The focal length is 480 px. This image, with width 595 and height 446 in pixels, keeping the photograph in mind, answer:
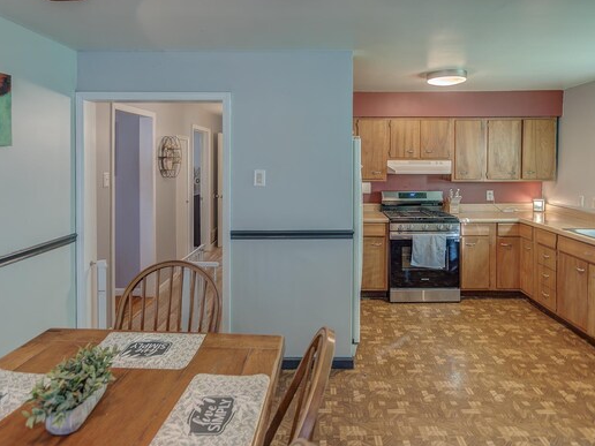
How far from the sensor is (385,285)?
489 centimetres

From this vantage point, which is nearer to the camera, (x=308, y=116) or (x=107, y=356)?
(x=107, y=356)

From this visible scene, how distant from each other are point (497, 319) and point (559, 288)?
1.89ft

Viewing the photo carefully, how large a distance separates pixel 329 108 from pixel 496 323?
245cm

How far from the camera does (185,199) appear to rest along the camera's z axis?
20.3 ft

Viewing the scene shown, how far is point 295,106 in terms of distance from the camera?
10.5 feet

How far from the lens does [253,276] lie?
3277 millimetres

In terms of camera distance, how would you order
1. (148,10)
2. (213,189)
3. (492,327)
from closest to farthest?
(148,10) < (492,327) < (213,189)

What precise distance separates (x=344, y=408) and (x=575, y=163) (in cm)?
362

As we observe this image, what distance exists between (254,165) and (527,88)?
3.22 meters

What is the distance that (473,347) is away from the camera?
142 inches

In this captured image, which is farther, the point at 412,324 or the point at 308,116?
the point at 412,324

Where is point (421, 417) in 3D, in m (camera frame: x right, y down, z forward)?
(0.67, 1.05, 2.57)

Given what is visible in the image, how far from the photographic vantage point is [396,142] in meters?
5.12

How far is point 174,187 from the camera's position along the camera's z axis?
5773 millimetres

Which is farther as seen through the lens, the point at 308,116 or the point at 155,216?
the point at 155,216

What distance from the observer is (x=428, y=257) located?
4.73 m

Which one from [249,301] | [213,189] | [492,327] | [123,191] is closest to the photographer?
[249,301]

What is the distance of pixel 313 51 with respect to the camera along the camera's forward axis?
3159mm

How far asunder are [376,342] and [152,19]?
2728 mm

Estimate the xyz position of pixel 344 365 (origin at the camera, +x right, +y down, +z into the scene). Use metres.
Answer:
(0.32, 0.97, 3.24)

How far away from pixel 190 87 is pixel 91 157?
848 mm

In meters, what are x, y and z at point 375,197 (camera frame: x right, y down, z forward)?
(0.88, -0.29, 5.43)
